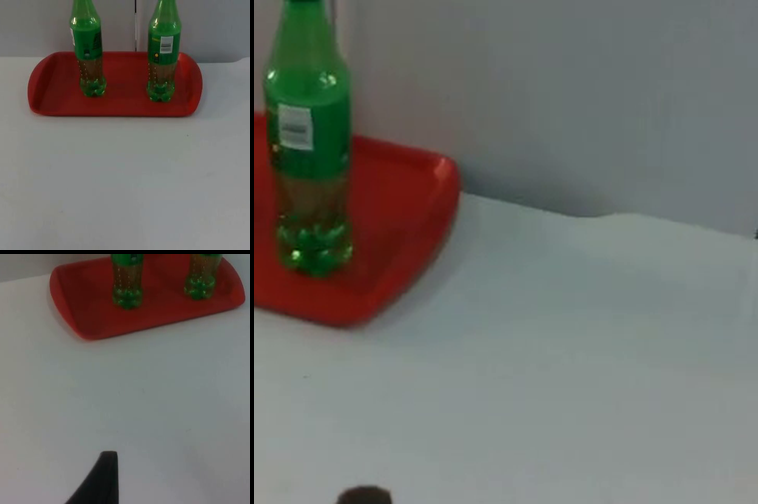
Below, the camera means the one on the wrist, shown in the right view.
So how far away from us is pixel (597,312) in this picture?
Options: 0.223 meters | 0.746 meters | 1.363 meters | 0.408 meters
0.746 meters
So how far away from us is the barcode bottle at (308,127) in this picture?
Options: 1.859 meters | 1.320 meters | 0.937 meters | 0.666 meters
0.666 meters
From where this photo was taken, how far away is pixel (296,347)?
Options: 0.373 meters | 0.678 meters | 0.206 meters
0.678 meters
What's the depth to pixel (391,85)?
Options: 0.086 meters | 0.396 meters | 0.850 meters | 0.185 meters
0.850 meters
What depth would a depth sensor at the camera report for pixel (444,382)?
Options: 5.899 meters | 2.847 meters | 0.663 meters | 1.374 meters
0.663 meters
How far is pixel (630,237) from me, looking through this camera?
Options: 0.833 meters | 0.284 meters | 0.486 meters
0.833 meters
